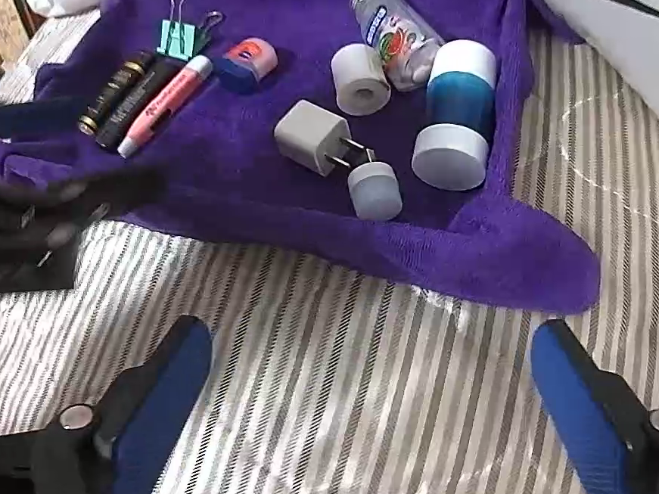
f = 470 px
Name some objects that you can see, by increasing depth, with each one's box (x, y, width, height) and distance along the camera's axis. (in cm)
- small white-capped container: [347, 161, 56, 61]; 21.4 cm
- white power adapter: [274, 100, 129, 121]; 22.8 cm
- white tape roll: [331, 43, 60, 74]; 24.7 cm
- black marker: [95, 56, 91, 95]; 27.8 cm
- pink marker: [117, 55, 96, 104]; 28.9 cm

